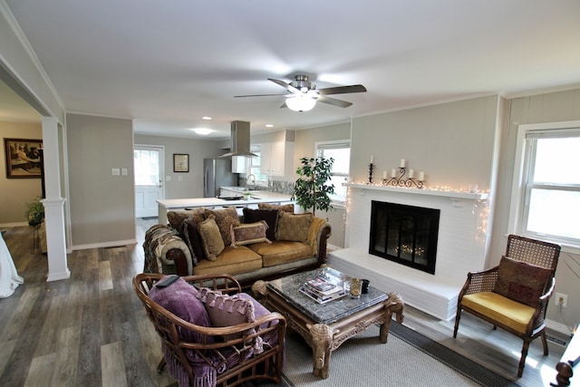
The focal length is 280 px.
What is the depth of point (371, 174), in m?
4.176
